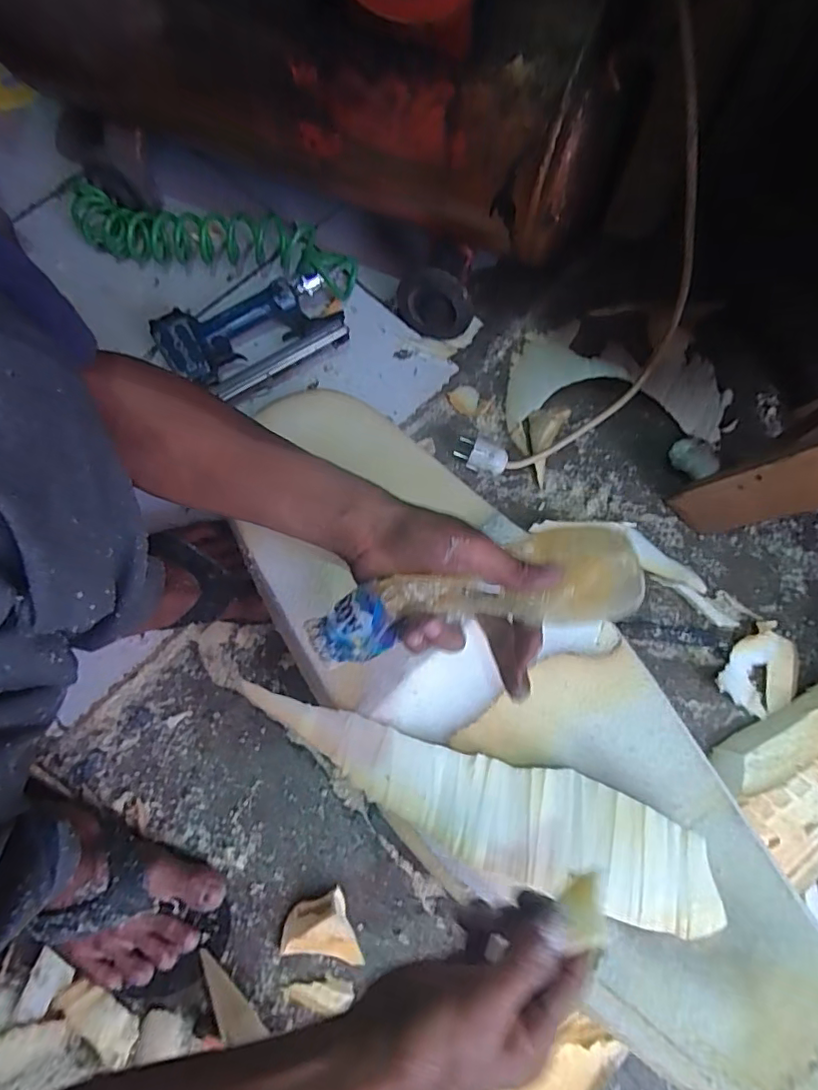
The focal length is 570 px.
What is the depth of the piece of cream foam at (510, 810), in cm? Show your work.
Edge pixels: (258, 708), (704, 840)
True span ≈ 35.0 cm
Apparent span = sqrt((704 - 258)^2 + (840 - 708)^2) = 465 px
Depth = focal length * true span / apparent span = 570 * 35.0 / 465 = 42.9 cm
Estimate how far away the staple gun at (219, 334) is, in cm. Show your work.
Edge pixels: (166, 365), (344, 315)
True span ≈ 22.3 cm
Apparent span = sqrt((344 - 166)^2 + (365 - 315)^2) = 185 px
Depth = focal length * true span / apparent span = 570 * 22.3 / 185 = 68.7 cm
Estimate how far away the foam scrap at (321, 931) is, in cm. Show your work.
Edge pixels: (278, 952), (362, 952)
True span ≈ 7.6 cm
Apparent span = 362 - 278 = 84 px
Depth = focal length * true span / apparent span = 570 * 7.6 / 84 = 51.6 cm
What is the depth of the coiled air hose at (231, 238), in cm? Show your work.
Edge pixels: (70, 213), (358, 269)
True span ≈ 37.0 cm
Apparent span = sqrt((358 - 70)^2 + (269 - 213)^2) = 293 px
Depth = focal length * true span / apparent span = 570 * 37.0 / 293 = 72.0 cm
